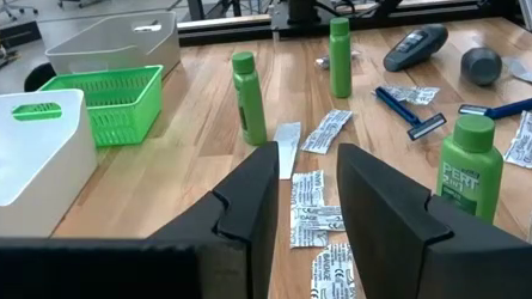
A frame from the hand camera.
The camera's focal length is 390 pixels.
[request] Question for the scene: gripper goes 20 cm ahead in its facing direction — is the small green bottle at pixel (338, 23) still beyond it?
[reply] Yes
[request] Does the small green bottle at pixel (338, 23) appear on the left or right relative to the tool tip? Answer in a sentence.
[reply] That's right.
